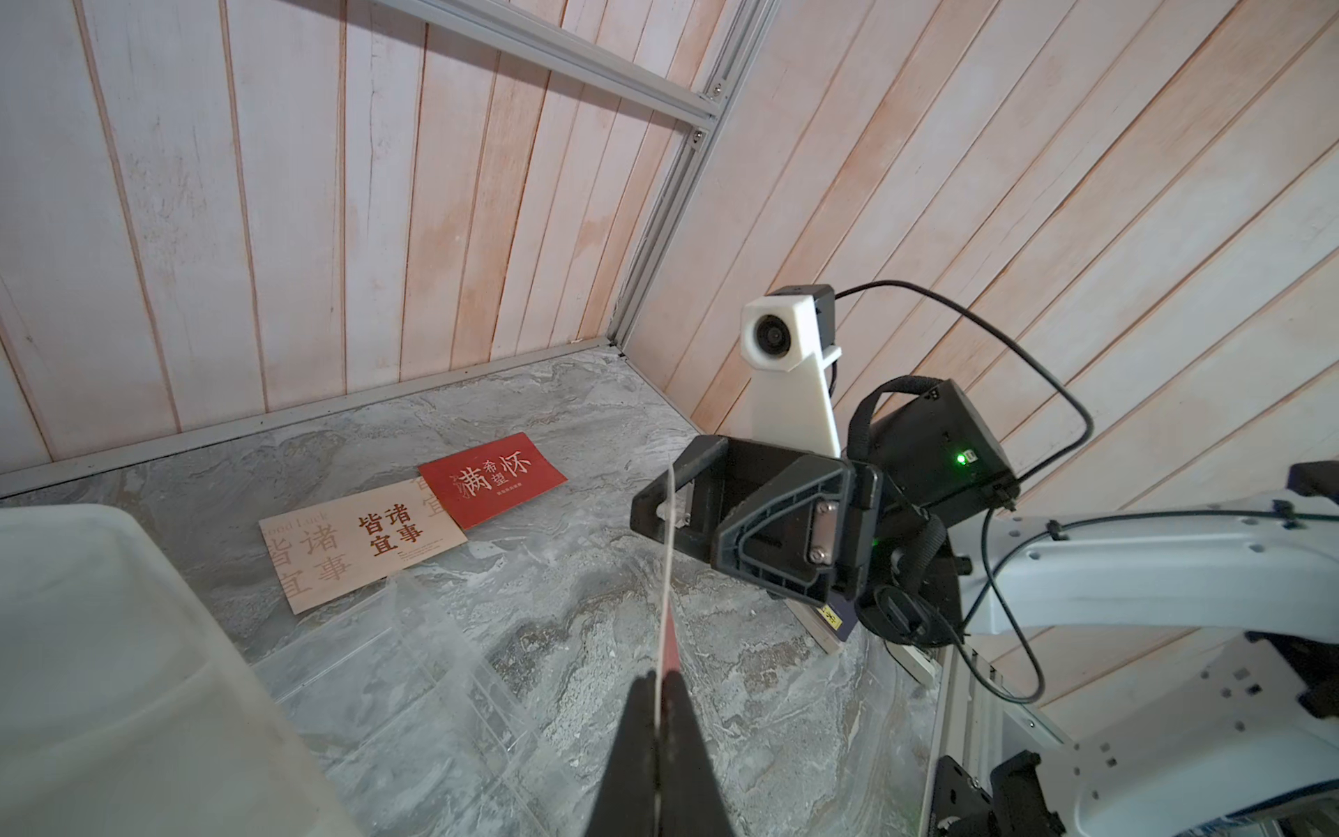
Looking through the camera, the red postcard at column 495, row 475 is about 0.530 metres away.
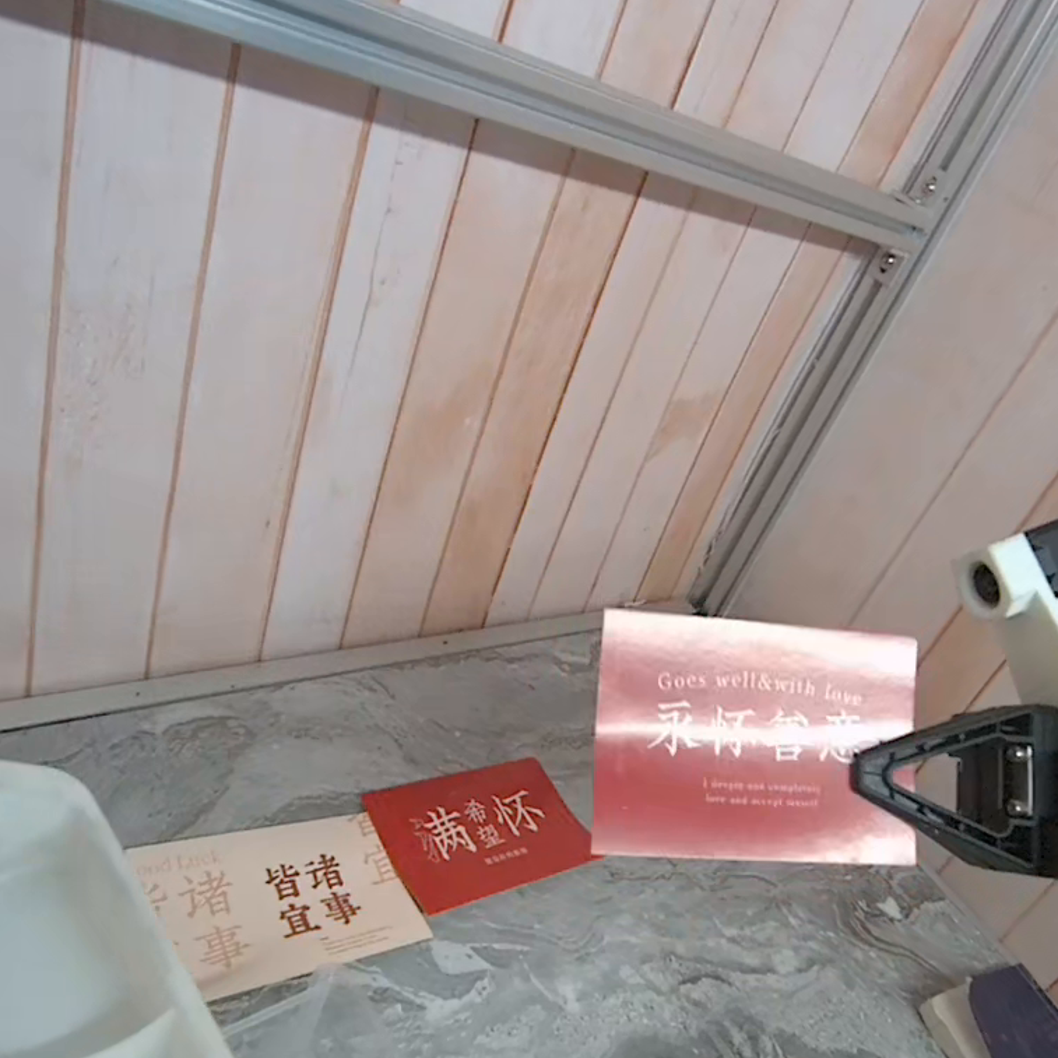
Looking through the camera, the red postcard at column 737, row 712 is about 0.386 metres away.
